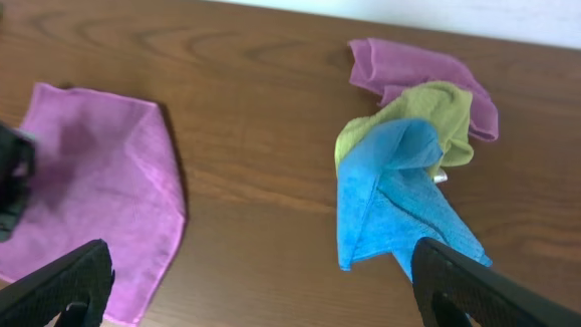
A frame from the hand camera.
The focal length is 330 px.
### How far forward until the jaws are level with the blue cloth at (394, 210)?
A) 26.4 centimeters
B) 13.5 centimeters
A)

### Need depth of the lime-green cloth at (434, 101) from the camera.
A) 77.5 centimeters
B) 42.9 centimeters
B)

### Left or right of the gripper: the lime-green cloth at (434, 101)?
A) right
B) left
A)

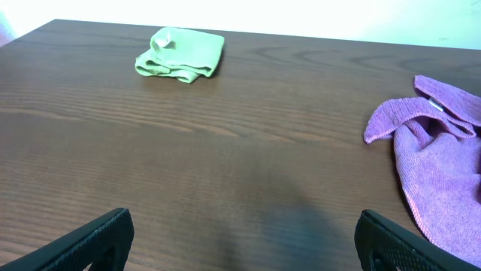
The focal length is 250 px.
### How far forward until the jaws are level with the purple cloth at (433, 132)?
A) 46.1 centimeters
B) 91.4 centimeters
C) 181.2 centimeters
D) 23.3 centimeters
D)

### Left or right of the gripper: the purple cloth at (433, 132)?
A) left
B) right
B)

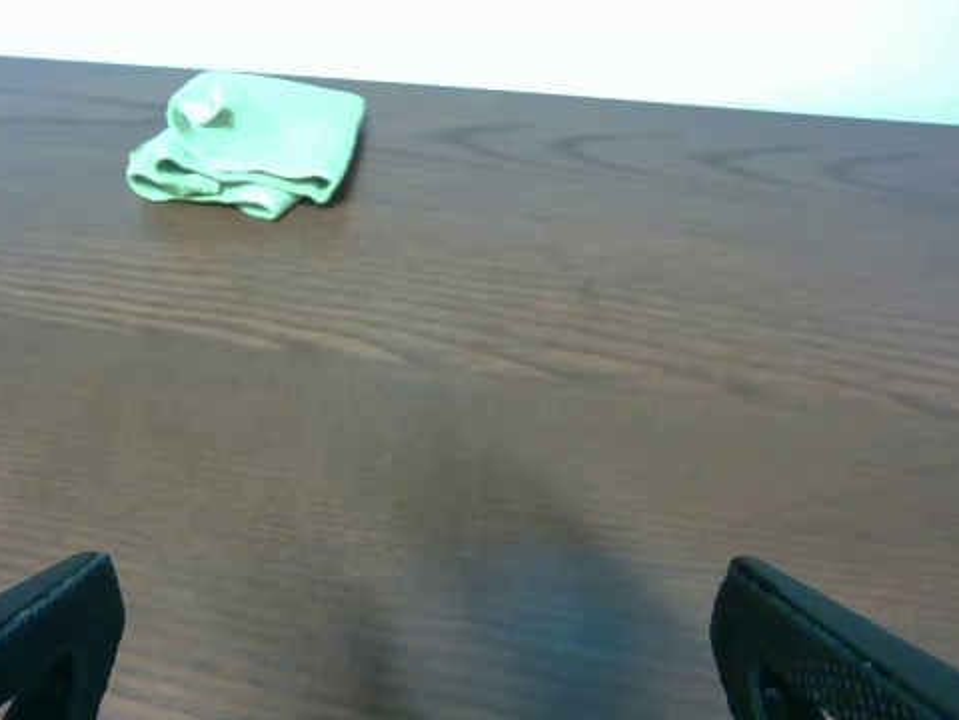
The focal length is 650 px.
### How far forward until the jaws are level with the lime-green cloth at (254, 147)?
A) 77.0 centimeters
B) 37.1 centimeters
B)

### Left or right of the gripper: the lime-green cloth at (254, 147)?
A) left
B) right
A)

